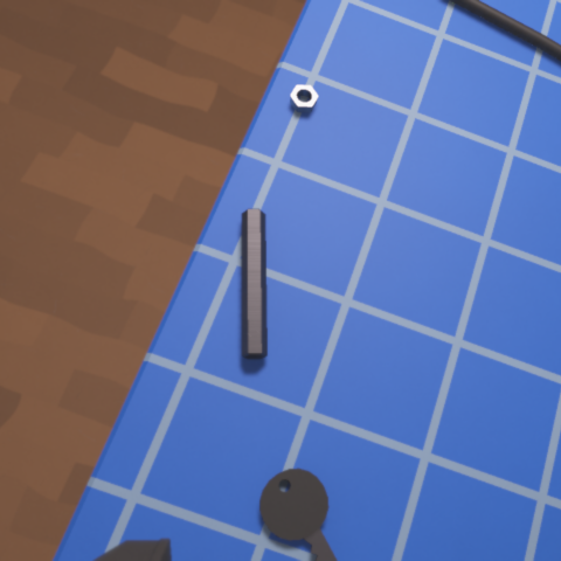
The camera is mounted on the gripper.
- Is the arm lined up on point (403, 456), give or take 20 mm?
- No
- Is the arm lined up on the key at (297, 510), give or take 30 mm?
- No
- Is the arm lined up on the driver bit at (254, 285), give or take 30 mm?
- No
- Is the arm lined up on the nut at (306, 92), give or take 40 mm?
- No
